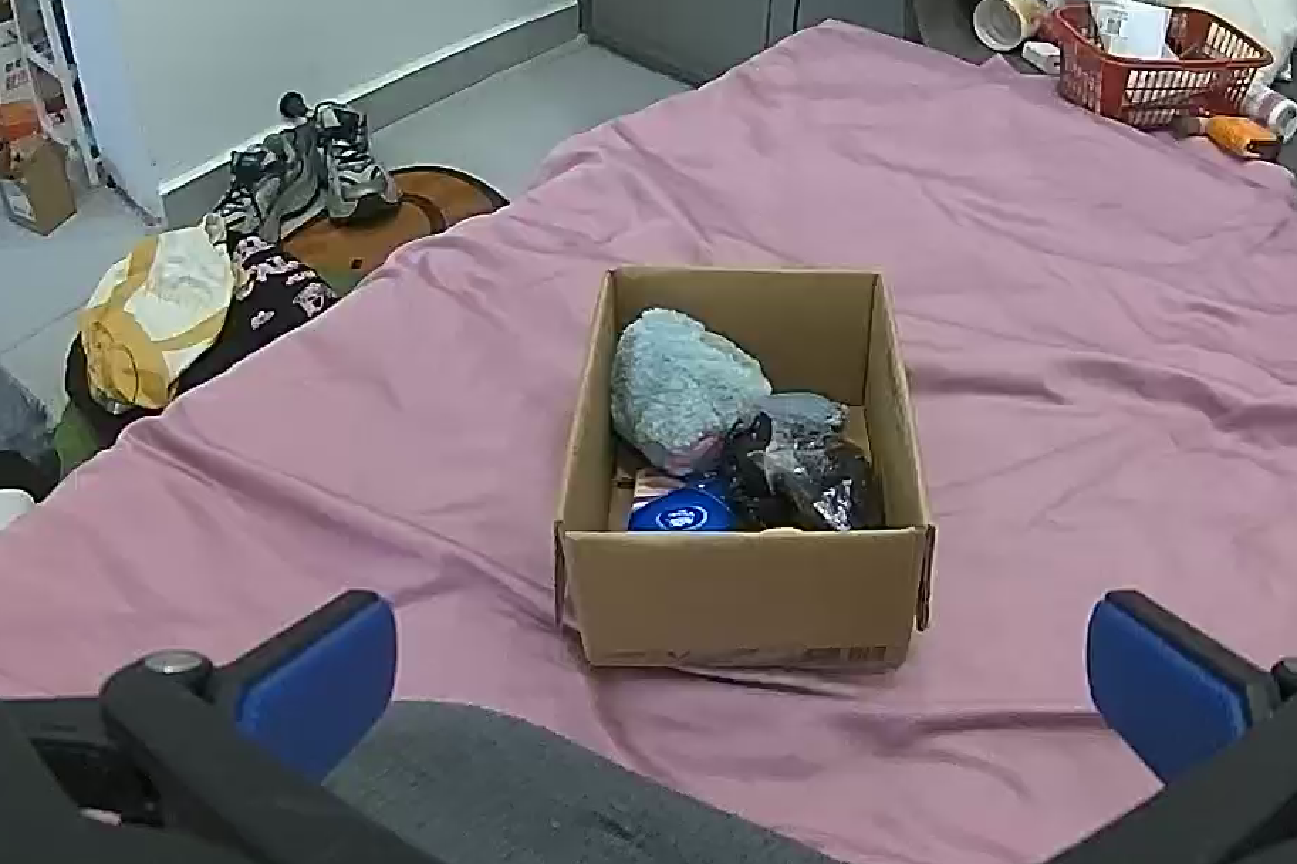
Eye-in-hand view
Q1. Vertically in the frame, which direction is the box @ (x=652, y=601) from the blue plush: down or up?
A1. down

Q2. Considering only width, is the blue plush narrow enough to pass between fingers opened to 0.2 m? Yes or no?
A2. yes

